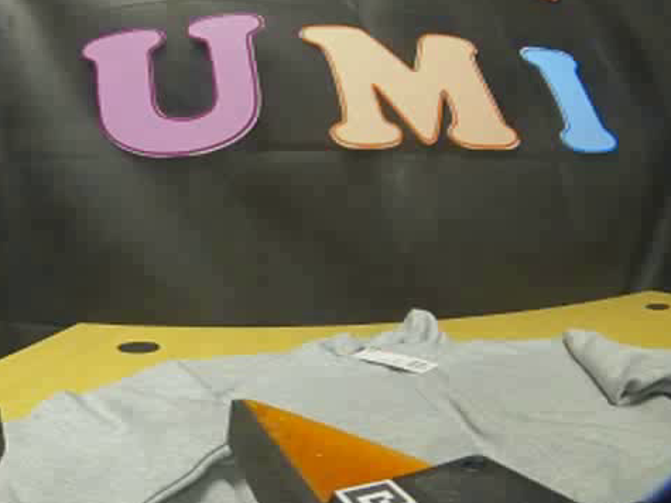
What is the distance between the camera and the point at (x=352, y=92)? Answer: approx. 727 millimeters
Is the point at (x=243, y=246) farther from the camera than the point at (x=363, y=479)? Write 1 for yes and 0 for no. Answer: 1
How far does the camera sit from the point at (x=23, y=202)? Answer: approx. 611 millimeters
